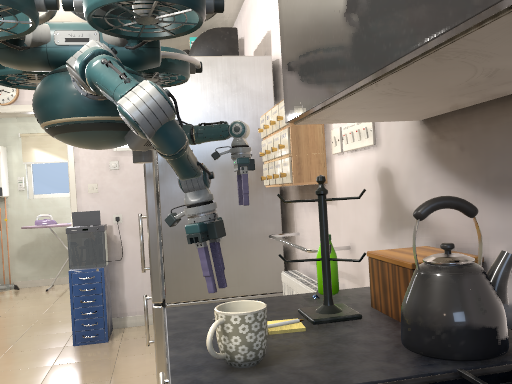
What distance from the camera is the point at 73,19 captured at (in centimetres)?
330.6

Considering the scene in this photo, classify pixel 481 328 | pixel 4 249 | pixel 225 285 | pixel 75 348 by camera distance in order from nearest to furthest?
1. pixel 481 328
2. pixel 225 285
3. pixel 75 348
4. pixel 4 249

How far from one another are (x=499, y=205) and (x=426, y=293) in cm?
25.2

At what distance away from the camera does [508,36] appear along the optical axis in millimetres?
497

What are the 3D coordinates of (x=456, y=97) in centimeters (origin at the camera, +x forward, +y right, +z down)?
(85.7, 35.2, -16.6)

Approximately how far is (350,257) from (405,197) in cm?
44.6

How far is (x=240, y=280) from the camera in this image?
237.1 centimetres

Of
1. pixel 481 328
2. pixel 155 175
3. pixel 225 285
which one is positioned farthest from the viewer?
pixel 155 175

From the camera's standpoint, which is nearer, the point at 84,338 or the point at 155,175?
the point at 155,175

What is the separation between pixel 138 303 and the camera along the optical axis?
14.798 ft

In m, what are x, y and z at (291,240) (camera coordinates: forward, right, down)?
(2.371, 0.172, 0.236)

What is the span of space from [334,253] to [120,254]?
3.549 metres

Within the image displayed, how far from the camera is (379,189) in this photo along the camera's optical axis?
54.84 inches

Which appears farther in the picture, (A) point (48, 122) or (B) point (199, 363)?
(A) point (48, 122)

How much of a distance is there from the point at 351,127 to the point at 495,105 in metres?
0.654

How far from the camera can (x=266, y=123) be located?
2.116 meters

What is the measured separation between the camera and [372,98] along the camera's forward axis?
81.6 cm

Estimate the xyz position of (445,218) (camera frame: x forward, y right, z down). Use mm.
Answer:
(1079, 419, 59)

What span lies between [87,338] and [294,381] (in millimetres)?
3727

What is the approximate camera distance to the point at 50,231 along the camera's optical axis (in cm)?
699.9

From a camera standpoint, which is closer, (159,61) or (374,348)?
(374,348)

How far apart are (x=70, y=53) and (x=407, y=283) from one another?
893 mm

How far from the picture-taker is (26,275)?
22.744ft
